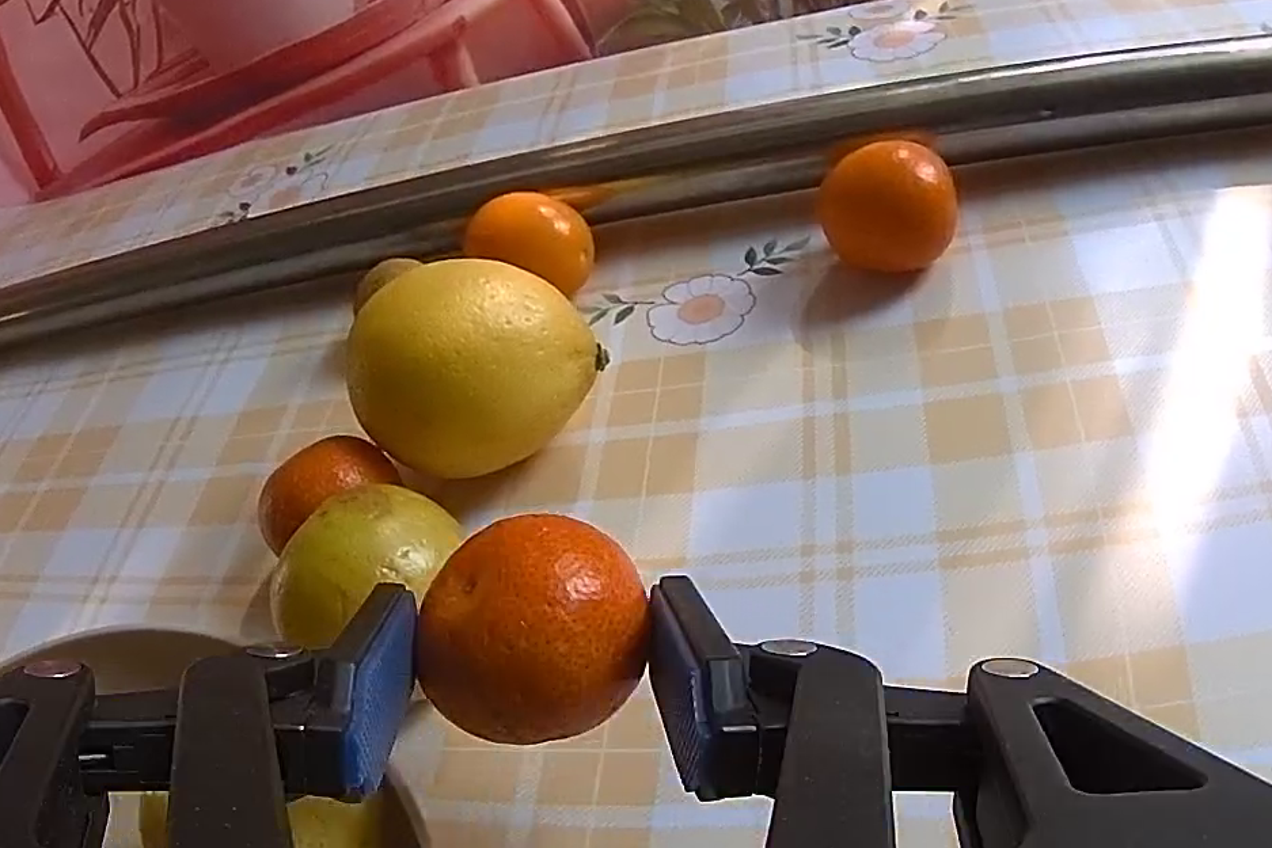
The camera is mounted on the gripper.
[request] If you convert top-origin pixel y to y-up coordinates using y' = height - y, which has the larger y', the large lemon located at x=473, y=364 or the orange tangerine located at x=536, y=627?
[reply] The large lemon
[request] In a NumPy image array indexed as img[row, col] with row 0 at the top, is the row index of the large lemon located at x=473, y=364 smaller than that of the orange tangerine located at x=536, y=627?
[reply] Yes
